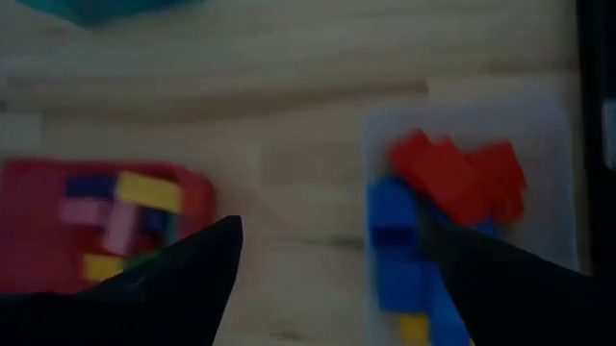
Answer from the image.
Getting the fingertips onto the blue block at (400, 286) requires moving six centimetres to the right, ten centimetres down and nine centimetres forward.
With the gripper as reference, the blue cube at (392, 217) sits to the right.
The jaws are nearer to one of the red block at (405, 152) and the yellow block at (152, 192), namely the red block.
Along the gripper's pointing direction, the blue cube at (392, 217) lies ahead of the fingertips by ten centimetres.
